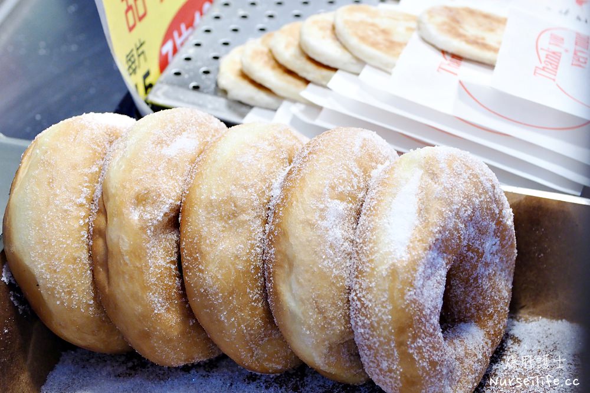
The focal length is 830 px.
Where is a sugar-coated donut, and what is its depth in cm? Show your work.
Position in the image: (321, 246)
Edge pixels: (310, 365), (331, 130)
Size in the image = √((331 − 310)² + (365 − 130)²) = 236 px
Actual size ≈ 9.9 cm
Distance = focal length × actual size / size in the image = 830 × 9.9 / 236 = 34.8 cm
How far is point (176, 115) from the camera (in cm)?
39.0
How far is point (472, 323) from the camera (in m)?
0.39
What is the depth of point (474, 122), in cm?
50.8
